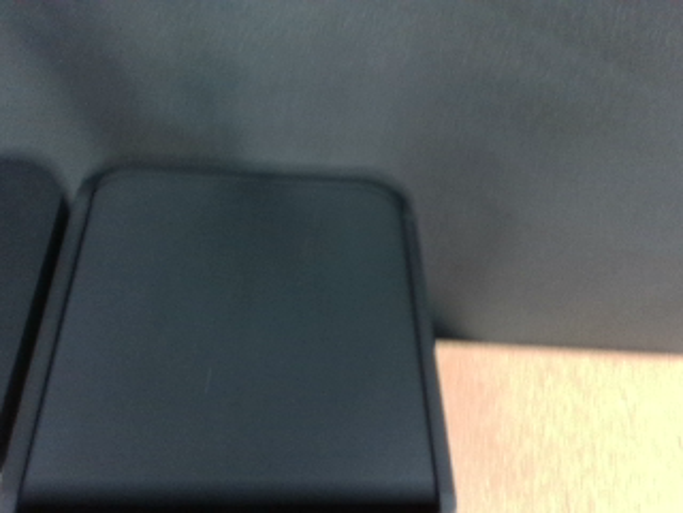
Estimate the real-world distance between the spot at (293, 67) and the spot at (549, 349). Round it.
37cm
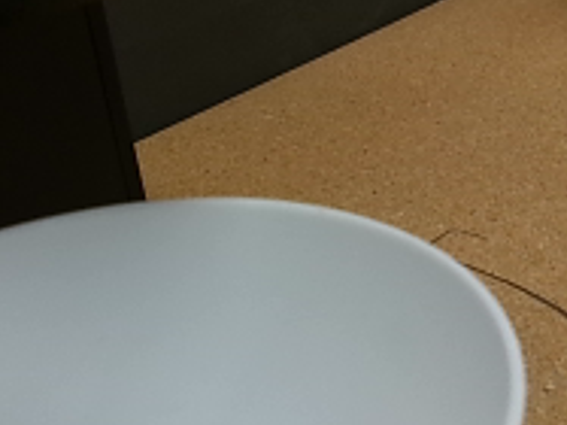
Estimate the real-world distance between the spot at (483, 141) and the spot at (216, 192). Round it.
15cm
